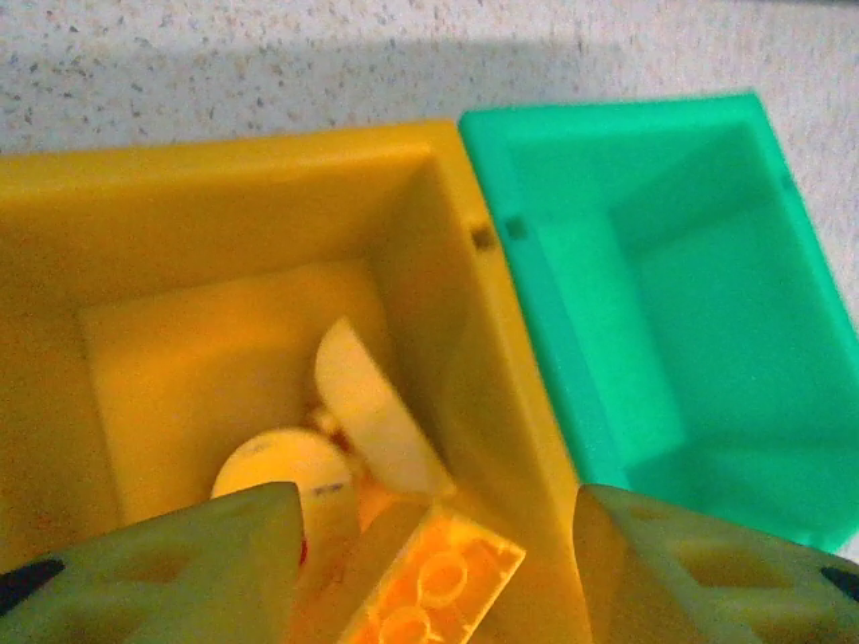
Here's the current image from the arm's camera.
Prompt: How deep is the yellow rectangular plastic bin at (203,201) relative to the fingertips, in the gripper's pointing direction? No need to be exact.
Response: 0.05 metres

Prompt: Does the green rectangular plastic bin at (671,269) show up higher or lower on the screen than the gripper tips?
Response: higher

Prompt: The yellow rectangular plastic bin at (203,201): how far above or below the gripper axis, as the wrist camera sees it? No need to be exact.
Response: up: 0.04 metres

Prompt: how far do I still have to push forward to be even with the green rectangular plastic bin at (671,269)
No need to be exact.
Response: 0.14 metres

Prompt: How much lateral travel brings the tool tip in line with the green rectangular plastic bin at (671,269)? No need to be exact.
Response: right: 0.10 metres

